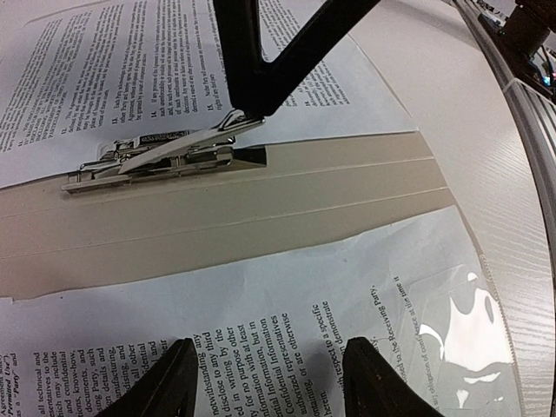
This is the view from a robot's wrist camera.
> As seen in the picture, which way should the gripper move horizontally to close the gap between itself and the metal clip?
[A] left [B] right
A
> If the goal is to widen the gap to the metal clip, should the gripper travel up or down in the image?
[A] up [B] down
B
